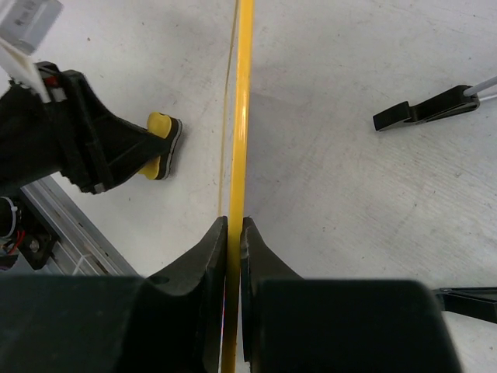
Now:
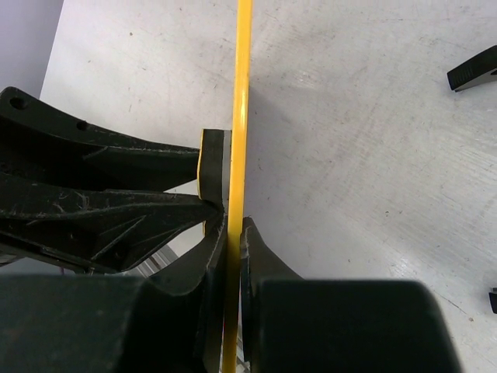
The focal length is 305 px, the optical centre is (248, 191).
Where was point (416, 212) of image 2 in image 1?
[347, 228]
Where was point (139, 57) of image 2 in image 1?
[96, 64]
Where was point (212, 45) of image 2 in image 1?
[173, 63]
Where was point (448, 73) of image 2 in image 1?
[374, 116]
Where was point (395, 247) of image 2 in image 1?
[329, 258]
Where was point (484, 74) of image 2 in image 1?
[399, 122]
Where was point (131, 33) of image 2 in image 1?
[89, 39]
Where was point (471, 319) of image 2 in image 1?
hidden
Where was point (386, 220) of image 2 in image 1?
[322, 234]
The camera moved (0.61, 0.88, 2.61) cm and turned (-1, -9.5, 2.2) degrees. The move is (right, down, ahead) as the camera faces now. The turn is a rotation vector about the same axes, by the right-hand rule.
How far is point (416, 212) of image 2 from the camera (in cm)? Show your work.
Match in image 1: (347, 228)
Lens distortion: small
Corrected for the turn = (347, 228) rotated by (1, 9.5, -2.2) degrees = (408, 220)
Parallax in x = 408 - 416 = -8 px, too small to triangulate
Estimated depth: about 22.9 cm
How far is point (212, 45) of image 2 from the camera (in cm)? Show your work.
Match in image 1: (173, 63)
Lens distortion: small
Corrected for the turn = (173, 63) rotated by (1, 9.5, -2.2) degrees = (220, 62)
Parallax in y = 62 - 45 = 17 px
Pixels from centre = 62 - 191 = -129 px
Depth = (focal length * move down - pixels from centre * move ahead) / parallax = (305 * 0.88 - (-129) * 2.61) / 17 = (268.4 - (-336.69)) / 17 = 605.09 / 17 = 35.6 cm
